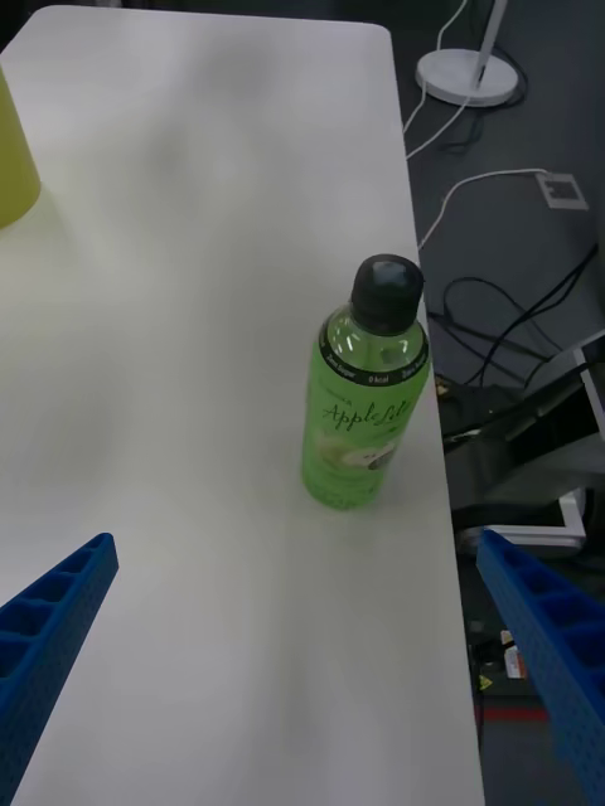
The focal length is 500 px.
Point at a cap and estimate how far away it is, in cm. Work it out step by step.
Location: (383, 295)
Endpoints: (376, 334), (396, 256)
Size in pixels = √((396 − 376)² + (334 − 256)²) = 81 px
Actual size ≈ 3.6 cm
Distance = focal length × actual size / size in pixels = 500 × 3.6 / 81 = 22.2 cm
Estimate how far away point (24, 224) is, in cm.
54.1
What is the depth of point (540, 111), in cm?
222.0
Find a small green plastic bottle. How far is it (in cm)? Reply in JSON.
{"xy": [366, 373], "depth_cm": 24.1}
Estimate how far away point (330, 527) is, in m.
0.37
